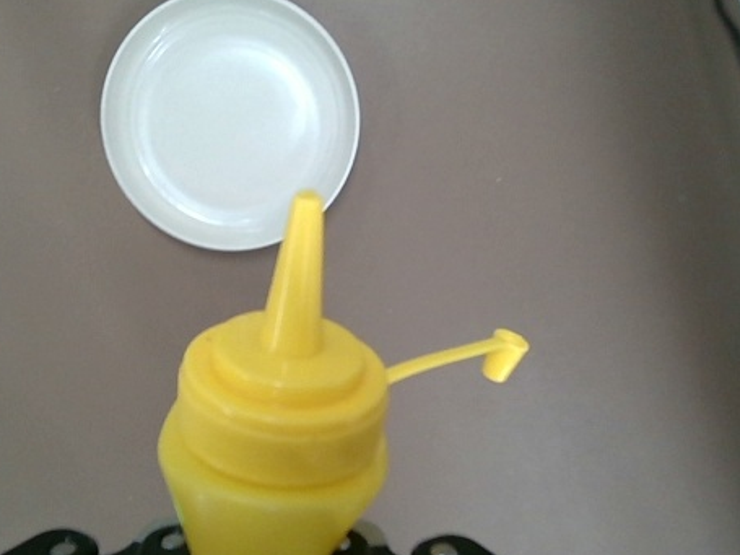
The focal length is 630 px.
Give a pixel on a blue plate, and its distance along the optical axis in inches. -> No blue plate visible
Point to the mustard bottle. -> <274, 477>
